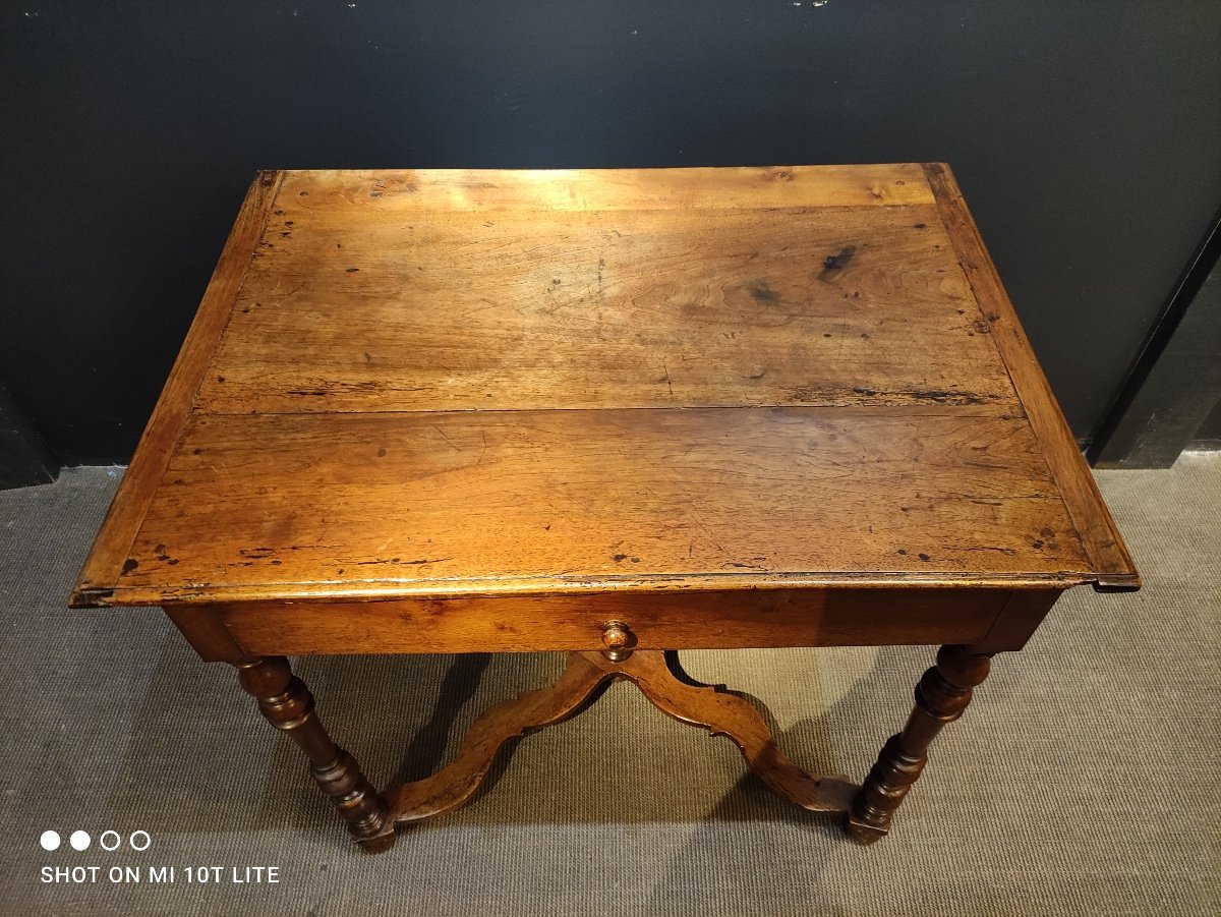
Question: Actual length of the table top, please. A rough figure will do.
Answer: 892 millimeters

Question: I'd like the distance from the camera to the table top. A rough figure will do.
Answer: 1149 millimeters

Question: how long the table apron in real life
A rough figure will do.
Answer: 832 millimeters

